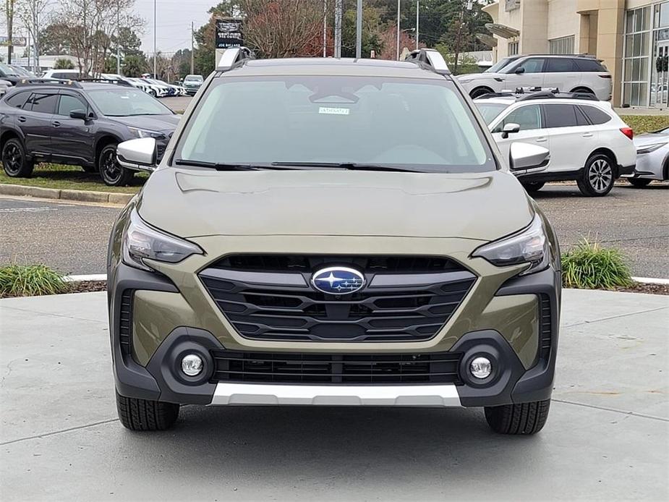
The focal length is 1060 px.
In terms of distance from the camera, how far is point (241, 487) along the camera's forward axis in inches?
172

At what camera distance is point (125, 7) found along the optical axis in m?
51.6

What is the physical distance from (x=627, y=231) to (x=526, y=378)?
9.39 m

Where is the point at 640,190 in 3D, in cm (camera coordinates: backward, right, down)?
(-1916, 554, -109)

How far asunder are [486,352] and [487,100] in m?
14.3

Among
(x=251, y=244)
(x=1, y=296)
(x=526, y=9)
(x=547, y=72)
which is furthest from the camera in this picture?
(x=526, y=9)

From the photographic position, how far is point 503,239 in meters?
4.32

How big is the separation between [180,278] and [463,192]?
4.43ft

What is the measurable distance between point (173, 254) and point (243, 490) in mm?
1010

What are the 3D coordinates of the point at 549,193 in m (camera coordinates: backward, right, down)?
(-18.52, 3.76, -1.01)

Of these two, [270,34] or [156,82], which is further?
[156,82]

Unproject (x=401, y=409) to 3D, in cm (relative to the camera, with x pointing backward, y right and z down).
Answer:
(-557, 35, 83)

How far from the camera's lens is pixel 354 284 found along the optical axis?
13.6ft

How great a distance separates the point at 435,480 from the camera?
4.46 m

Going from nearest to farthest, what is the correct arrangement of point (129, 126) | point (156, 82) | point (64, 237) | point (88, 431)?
point (88, 431) < point (64, 237) < point (129, 126) < point (156, 82)

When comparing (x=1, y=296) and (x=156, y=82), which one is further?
(x=156, y=82)

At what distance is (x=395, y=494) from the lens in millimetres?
4301

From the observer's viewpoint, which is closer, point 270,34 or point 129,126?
point 129,126

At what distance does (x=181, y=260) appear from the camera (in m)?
4.22

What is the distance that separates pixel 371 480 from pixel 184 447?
3.06 ft

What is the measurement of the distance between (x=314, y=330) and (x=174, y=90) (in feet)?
216

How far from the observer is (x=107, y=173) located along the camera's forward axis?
705 inches

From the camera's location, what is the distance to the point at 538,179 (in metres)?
17.1
